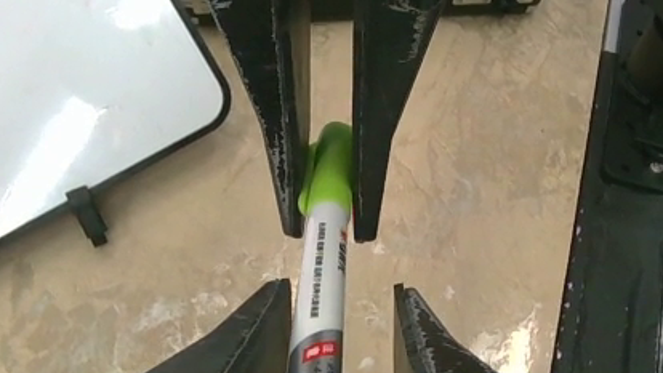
Give the pixel coordinates of a white-grey barrel.
(314,365)

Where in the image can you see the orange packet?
This photo doesn't show any orange packet.

